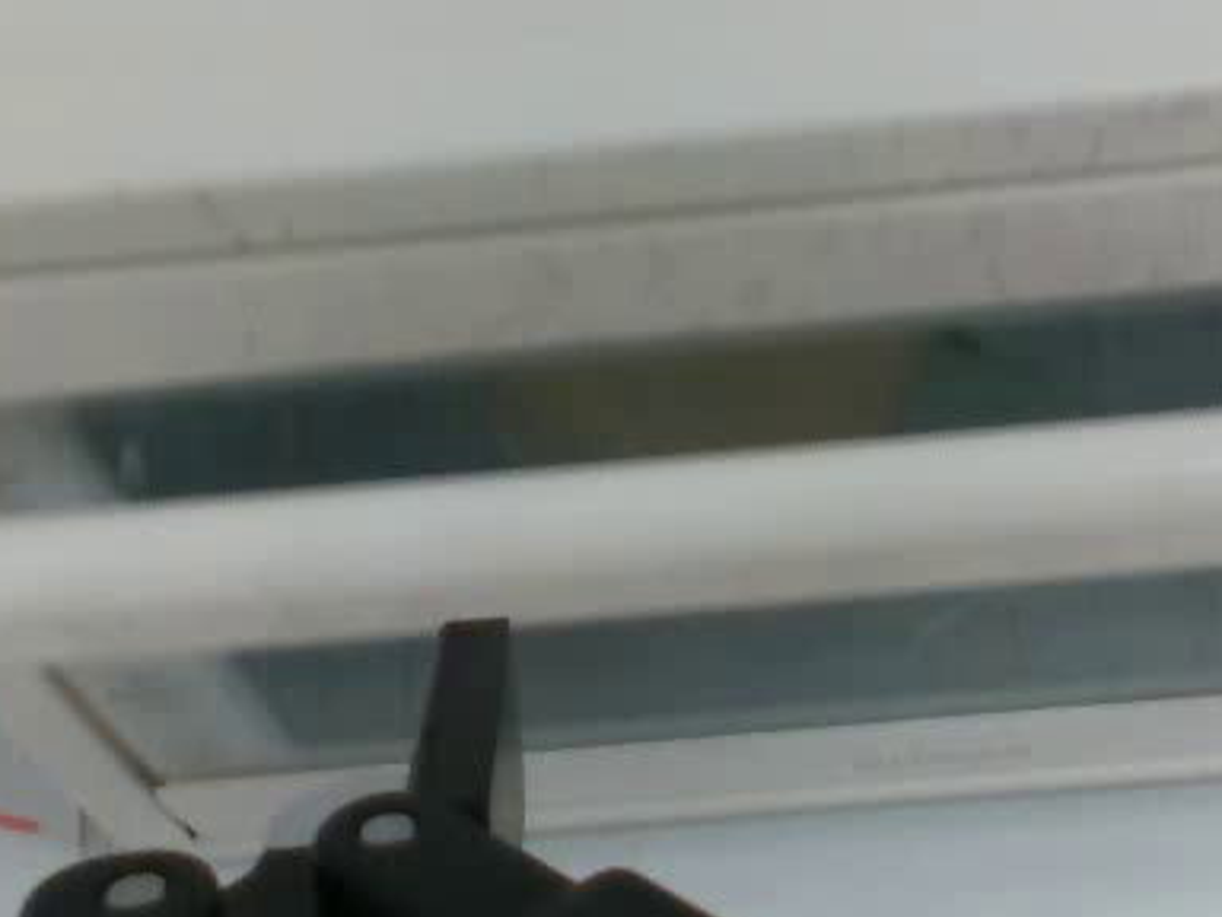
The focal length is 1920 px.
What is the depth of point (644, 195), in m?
0.28
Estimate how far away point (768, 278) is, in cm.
29.2
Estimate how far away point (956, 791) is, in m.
0.51
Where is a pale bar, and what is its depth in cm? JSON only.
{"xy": [816, 523], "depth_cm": 26.3}
